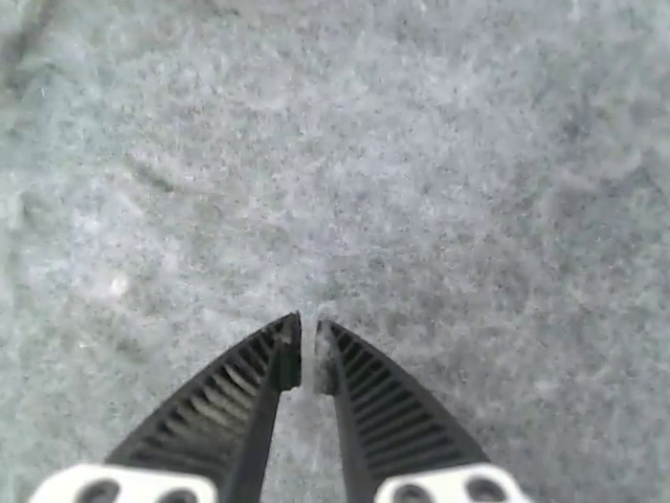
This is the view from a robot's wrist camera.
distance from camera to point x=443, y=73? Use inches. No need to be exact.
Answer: Depth: 6 inches.
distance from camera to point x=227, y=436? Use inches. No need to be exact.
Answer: Depth: 3 inches.
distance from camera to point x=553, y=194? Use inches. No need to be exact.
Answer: Depth: 6 inches.
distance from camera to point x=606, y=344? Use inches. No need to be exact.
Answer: Depth: 5 inches.
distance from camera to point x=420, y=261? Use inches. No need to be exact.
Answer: Depth: 6 inches.
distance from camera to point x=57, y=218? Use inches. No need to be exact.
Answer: Depth: 6 inches.
